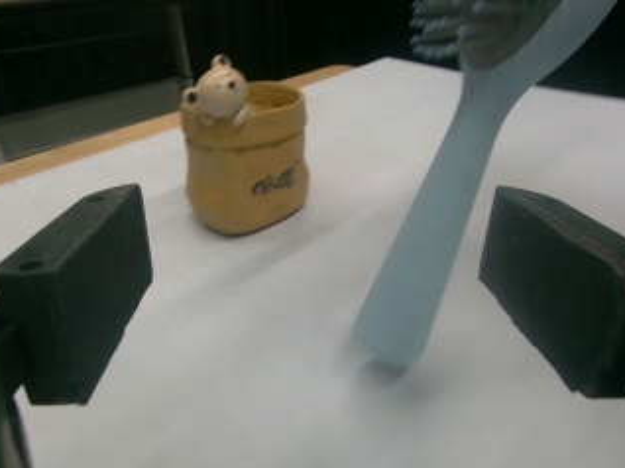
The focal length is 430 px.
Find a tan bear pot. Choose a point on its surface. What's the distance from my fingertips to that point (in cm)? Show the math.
Where the fingertips would meet: at (314, 218), depth ≈ 10.8 cm
Tan bear pot: at (246, 183), depth ≈ 25.6 cm
Forward = object depth - fingertip depth = 25.6 - 10.8 = 14.8 cm
Right of the fingertips ≈ -3.4 cm
Down from the fingertips ≈ -2.7 cm
Distance = sqrt(forward^2 + right^2 + down^2) = sqrt(14.8^2 + (-3.4)^2 + (-2.7)^2) = 15.4 cm
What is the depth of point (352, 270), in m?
0.246
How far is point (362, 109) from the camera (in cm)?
46.9
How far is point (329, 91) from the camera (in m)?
0.525
